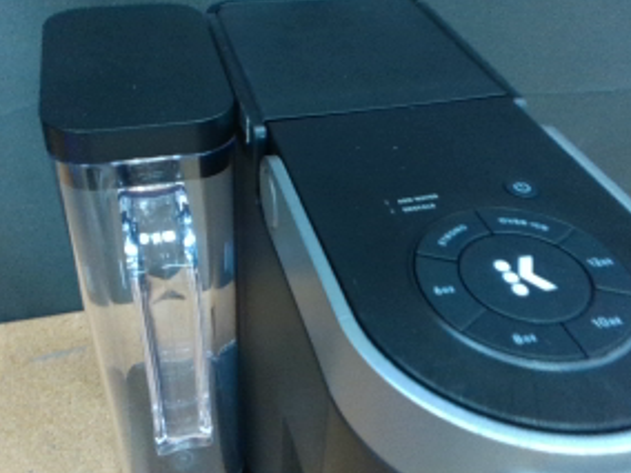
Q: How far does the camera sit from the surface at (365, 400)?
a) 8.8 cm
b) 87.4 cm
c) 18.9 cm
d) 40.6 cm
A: c) 18.9 cm
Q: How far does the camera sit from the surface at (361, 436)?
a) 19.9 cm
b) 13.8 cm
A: a) 19.9 cm
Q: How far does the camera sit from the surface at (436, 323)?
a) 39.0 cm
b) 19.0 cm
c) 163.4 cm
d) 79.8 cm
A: b) 19.0 cm
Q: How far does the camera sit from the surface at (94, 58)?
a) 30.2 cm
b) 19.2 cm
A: a) 30.2 cm
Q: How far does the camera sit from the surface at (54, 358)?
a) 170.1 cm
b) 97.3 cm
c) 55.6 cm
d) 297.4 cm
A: c) 55.6 cm
